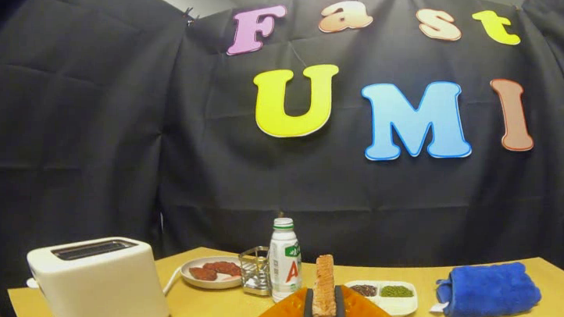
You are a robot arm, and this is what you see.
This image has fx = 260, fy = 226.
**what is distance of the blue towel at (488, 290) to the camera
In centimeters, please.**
I'd estimate 27.5 cm.

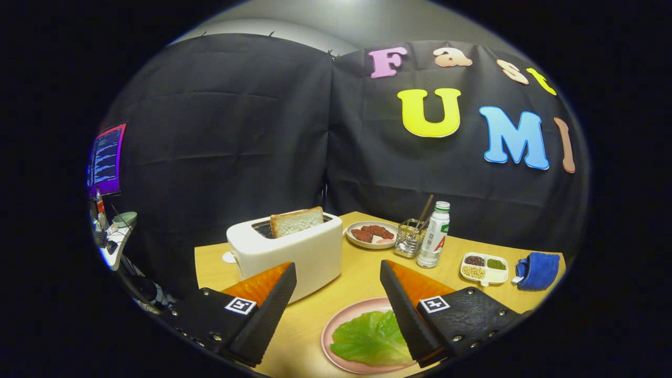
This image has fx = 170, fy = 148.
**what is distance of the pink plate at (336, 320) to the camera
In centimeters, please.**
I'd estimate 22.2 cm.

